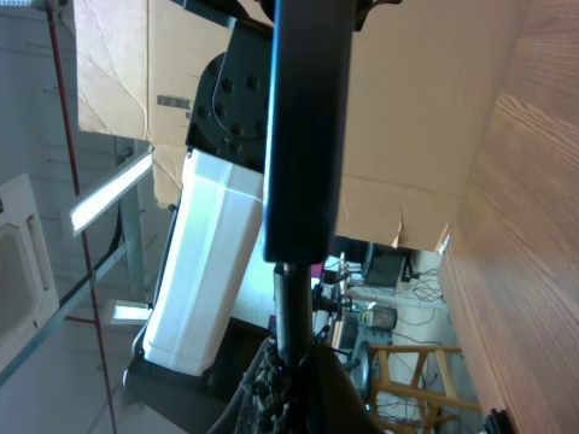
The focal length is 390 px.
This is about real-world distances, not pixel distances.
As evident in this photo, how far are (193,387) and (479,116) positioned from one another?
26.95 inches

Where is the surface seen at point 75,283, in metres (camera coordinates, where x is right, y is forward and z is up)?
(-2.063, 3.867, -0.645)

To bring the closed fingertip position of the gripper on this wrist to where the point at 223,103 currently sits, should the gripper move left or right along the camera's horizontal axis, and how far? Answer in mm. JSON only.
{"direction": "left", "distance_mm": 40}

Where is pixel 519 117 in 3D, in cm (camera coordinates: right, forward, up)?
(36.6, 60.1, 15.9)

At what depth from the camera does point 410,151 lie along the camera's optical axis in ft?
2.535

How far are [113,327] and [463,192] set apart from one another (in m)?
4.474

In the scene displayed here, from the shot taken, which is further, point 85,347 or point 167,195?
point 85,347

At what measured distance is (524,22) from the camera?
2.117 ft

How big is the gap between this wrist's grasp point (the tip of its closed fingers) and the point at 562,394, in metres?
0.456

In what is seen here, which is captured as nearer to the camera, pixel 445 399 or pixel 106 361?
pixel 445 399

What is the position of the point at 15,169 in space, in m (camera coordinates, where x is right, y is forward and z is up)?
(-2.082, 3.052, 0.364)

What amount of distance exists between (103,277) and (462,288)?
4.167 m

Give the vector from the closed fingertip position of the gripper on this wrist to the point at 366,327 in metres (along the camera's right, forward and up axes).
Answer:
(0.692, 3.418, -0.961)

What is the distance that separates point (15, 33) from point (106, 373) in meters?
3.488

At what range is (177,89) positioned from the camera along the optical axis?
0.767 meters

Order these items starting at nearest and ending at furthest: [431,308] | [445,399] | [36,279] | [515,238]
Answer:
1. [515,238]
2. [445,399]
3. [36,279]
4. [431,308]

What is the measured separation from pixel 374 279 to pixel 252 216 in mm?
3438

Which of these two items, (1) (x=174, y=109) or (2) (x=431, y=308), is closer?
(1) (x=174, y=109)

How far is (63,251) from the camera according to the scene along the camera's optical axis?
12.081 feet

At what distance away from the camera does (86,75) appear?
2.559 ft

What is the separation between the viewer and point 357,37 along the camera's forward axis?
27.71 inches

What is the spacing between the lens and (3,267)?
7.292 ft

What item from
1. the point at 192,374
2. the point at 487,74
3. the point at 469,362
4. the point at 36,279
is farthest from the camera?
the point at 36,279

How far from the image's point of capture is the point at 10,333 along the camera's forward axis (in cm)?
234.7

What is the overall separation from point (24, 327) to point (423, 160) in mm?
2668

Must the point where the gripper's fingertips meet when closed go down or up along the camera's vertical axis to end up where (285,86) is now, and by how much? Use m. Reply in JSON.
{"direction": "up", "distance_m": 0.053}

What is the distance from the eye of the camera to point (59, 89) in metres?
3.097
